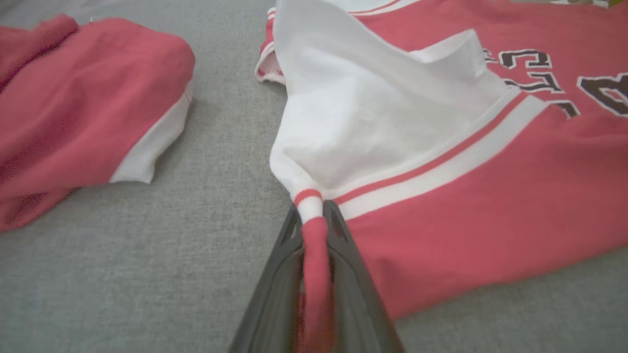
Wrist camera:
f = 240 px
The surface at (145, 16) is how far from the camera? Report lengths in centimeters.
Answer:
22.9 cm.
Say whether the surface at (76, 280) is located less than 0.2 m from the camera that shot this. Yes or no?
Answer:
Yes
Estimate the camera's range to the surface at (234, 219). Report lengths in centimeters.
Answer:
10.4 cm, roughly.
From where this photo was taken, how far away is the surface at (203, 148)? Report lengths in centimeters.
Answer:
I'd say 12.4 cm.
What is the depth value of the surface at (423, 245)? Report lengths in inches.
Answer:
3.7 in or so.
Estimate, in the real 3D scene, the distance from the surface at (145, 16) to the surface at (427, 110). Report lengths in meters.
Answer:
Around 0.283 m, point to point.
